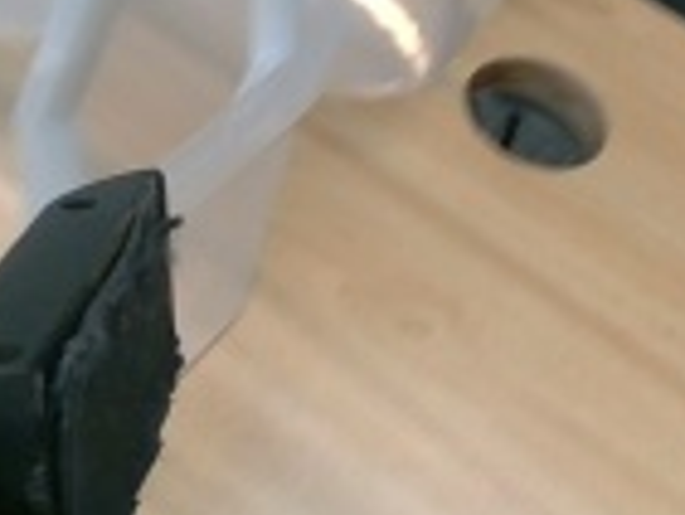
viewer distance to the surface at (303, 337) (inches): 11.1
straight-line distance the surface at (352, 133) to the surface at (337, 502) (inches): 4.6
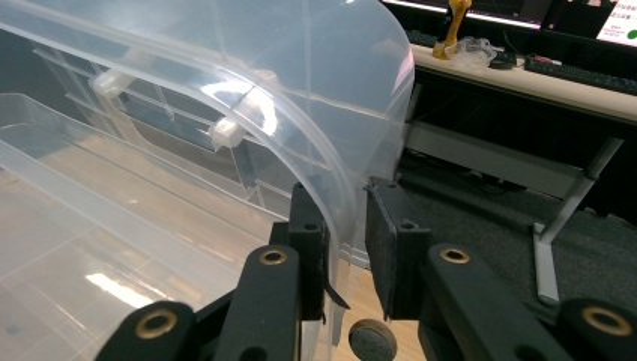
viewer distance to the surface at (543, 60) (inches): 46.0
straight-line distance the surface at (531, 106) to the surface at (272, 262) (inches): 37.4
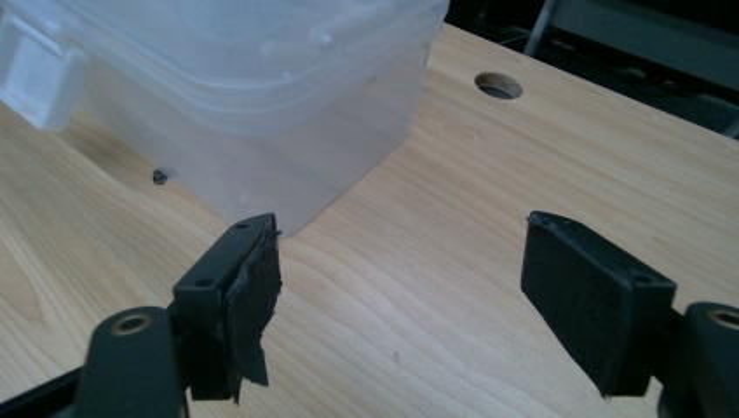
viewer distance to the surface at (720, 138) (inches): 14.3
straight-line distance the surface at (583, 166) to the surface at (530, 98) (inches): 3.8
